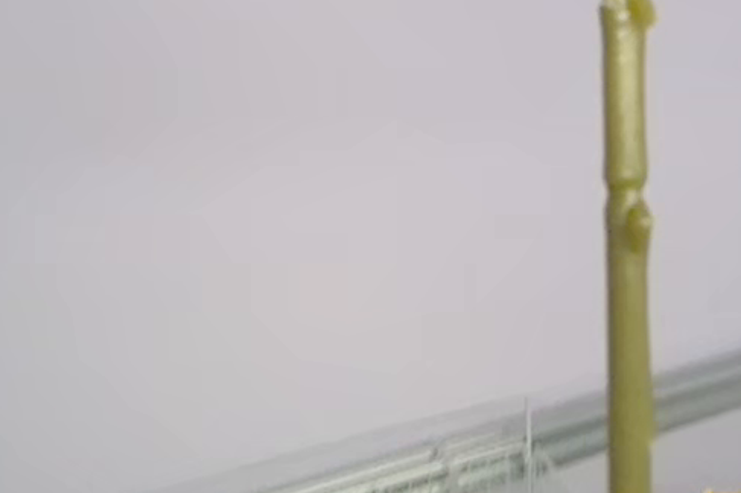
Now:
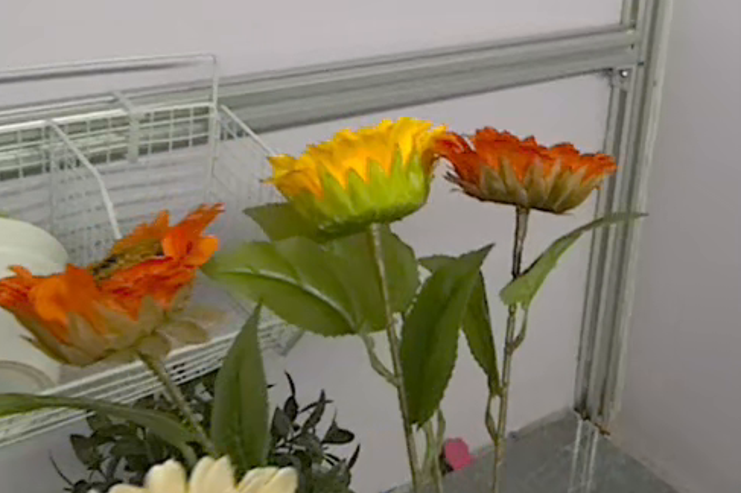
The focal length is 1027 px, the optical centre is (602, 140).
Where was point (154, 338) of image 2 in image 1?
out of view
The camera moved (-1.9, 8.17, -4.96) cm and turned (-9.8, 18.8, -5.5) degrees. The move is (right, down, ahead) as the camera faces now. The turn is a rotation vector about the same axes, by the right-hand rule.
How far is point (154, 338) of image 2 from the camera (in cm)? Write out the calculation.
In image 1: out of view, so can't triangulate
Depth by eye: about 40.3 cm
